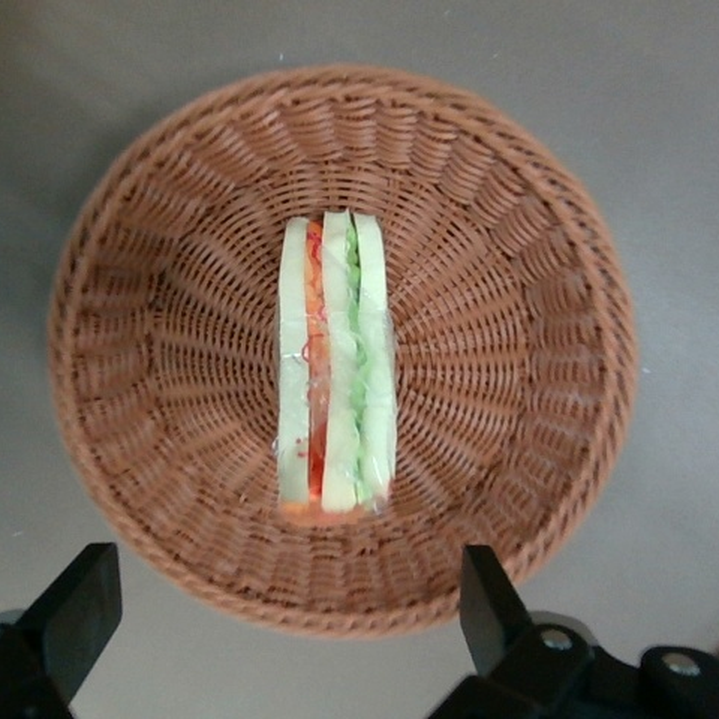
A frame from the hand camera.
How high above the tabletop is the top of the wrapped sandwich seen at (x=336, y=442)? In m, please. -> about 0.130 m
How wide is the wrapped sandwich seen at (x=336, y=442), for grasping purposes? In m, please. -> about 0.049 m
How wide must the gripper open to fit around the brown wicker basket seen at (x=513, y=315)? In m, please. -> about 0.291 m
